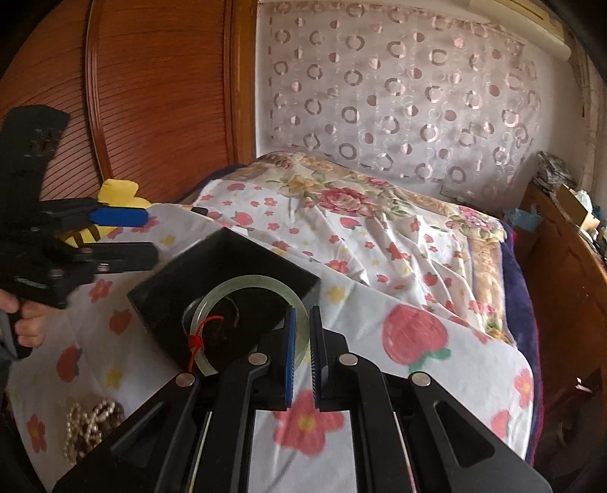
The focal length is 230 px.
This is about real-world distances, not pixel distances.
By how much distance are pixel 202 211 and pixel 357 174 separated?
0.87 metres

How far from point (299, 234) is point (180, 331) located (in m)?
0.62

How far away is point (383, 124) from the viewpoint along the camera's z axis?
1554mm

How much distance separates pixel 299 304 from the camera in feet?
0.45

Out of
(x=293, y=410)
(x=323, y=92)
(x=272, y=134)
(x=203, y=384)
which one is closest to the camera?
(x=203, y=384)

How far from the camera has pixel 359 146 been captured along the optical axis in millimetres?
1757

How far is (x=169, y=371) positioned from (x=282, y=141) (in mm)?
2203

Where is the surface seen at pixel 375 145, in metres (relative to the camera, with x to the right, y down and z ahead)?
(0.600, -0.906, 1.692)

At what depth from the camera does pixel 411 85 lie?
1.25 metres

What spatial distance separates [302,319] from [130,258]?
0.367ft

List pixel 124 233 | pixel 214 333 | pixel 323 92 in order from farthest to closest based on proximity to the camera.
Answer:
pixel 323 92 → pixel 124 233 → pixel 214 333

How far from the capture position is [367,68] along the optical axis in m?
1.30

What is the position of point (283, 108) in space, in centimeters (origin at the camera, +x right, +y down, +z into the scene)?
(-17.3, -133.8, 180.4)

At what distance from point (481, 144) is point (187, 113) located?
76.53 inches

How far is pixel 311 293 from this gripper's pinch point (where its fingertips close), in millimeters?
55

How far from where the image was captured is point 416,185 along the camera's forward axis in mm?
1735

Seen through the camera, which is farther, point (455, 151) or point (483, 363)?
point (455, 151)

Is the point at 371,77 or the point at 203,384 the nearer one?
the point at 203,384

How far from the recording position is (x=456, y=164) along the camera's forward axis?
4.752ft

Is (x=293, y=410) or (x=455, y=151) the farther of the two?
(x=455, y=151)

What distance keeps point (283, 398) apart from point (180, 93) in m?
1.12

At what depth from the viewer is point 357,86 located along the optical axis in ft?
4.72

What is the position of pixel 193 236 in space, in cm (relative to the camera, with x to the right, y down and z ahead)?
(-16.4, -3.0, 32.5)

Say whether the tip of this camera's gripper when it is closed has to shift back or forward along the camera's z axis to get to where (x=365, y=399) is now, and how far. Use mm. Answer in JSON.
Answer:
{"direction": "back", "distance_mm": 70}

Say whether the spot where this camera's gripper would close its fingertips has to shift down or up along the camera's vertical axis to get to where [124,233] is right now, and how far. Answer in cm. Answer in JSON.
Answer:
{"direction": "up", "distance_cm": 7.8}

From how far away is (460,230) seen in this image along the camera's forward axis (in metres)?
0.87

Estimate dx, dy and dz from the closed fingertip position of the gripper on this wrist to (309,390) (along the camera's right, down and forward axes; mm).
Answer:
(5, 77, 45)
